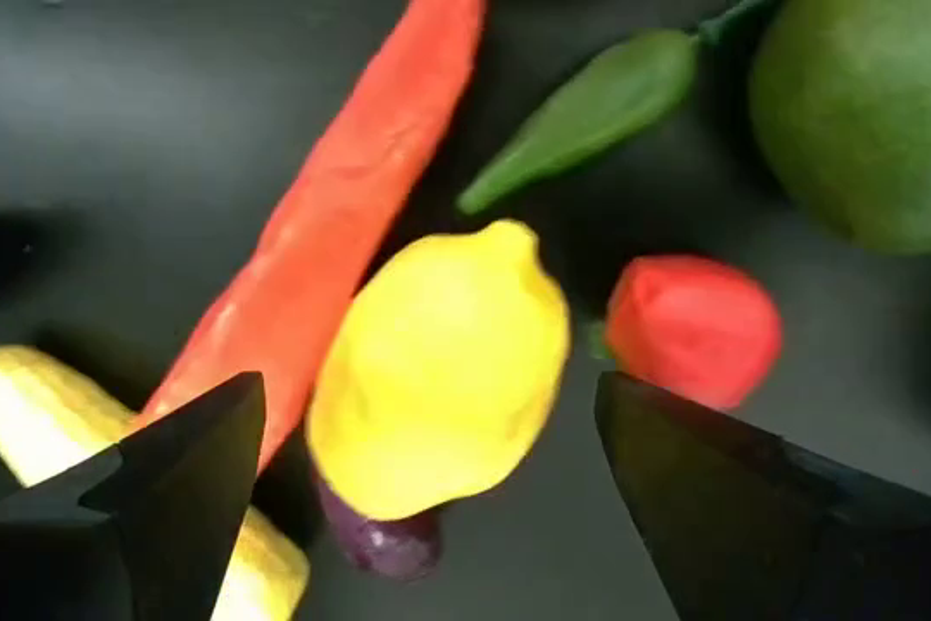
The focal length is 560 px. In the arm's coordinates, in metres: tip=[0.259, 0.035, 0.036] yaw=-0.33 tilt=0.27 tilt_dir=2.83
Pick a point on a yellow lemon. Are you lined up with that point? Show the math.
Yellow lemon: at (438, 371)
Going straight down, the gripper lands at: (446, 405)
Error right in the image ≈ -0.002 m
Error up in the image ≈ 0.007 m
Image right, in the arm's axes = (cos(yaw), sin(yaw)) = (cos(-0.33), sin(-0.33)) = (0.946, -0.324)
Image up, in the arm's axes = (-sin(yaw), cos(yaw)) = (0.324, 0.946)
Move = error right · image right + error up · image up = -0.002 · (0.946, -0.324) + 0.007 · (0.324, 0.946) = (0.000, 0.007) m
Target = tip + move = (0.259, 0.035) + (0.000, 0.007) = (0.259, 0.042) m
Distance to move = √(0.000² + 0.007²) = 0.007 m
Lined up (within 0.02 m)? 0.007 < 0.02, so yes
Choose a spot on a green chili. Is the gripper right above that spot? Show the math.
Green chili: at (595, 112)
Going straight down, the gripper lands at: (446, 405)
Error right in the image ≈ 0.023 m
Error up in the image ≈ 0.053 m
Image right, in the arm's axes = (cos(yaw), sin(yaw)) = (cos(-0.33), sin(-0.33)) = (0.946, -0.324)
Image up, in the arm's axes = (-sin(yaw), cos(yaw)) = (0.324, 0.946)
Move = error right · image right + error up · image up = 0.023 · (0.946, -0.324) + 0.053 · (0.324, 0.946) = (0.039, 0.043) m
Target = tip + move = (0.259, 0.035) + (0.039, 0.043) = (0.298, 0.078) m
Distance to move = √(0.039² + 0.043²) = 0.058 m
Lined up (within 0.02 m)? 0.058 ≥ 0.02, so no
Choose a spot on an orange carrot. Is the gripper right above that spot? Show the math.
Orange carrot: at (326, 223)
Going straight down, the gripper lands at: (446, 405)
Error right in the image ≈ -0.031 m
Error up in the image ≈ 0.029 m
Image right, in the arm's axes = (cos(yaw), sin(yaw)) = (cos(-0.33), sin(-0.33)) = (0.946, -0.324)
Image up, in the arm's axes = (-sin(yaw), cos(yaw)) = (0.324, 0.946)
Move = error right · image right + error up · image up = -0.031 · (0.946, -0.324) + 0.029 · (0.324, 0.946) = (-0.020, 0.037) m
Target = tip + move = (0.259, 0.035) + (-0.020, 0.037) = (0.239, 0.072) m
Distance to move = √((-0.020)² + 0.037²) = 0.042 m
Lined up (within 0.02 m)? 0.042 ≥ 0.02, so no
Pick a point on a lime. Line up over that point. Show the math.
Lime: at (861, 112)
Going straight down, the gripper lands at: (446, 405)
Error right in the image ≈ 0.061 m
Error up in the image ≈ 0.054 m
Image right, in the arm's axes = (cos(yaw), sin(yaw)) = (cos(-0.33), sin(-0.33)) = (0.946, -0.324)
Image up, in the arm's axes = (-sin(yaw), cos(yaw)) = (0.324, 0.946)
Move = error right · image right + error up · image up = 0.061 · (0.946, -0.324) + 0.054 · (0.324, 0.946) = (0.075, 0.031) m
Target = tip + move = (0.259, 0.035) + (0.075, 0.031) = (0.334, 0.066) m
Distance to move = √(0.075² + 0.031²) = 0.081 m
Lined up to begin with (within 0.02 m)? 0.081 ≥ 0.02, so no
